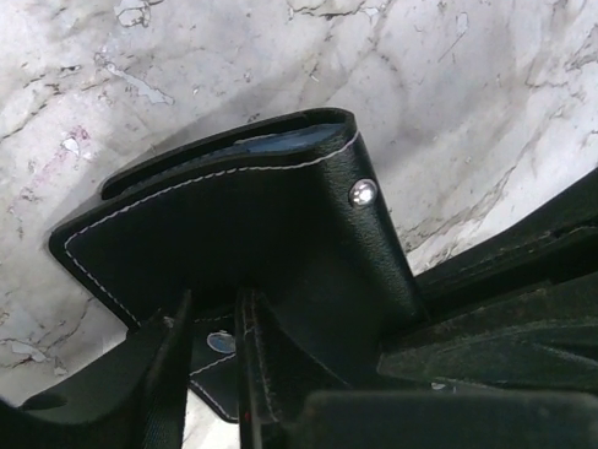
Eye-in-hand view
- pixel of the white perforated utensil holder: No white perforated utensil holder visible.
- card holder (x, y): <255, 215>
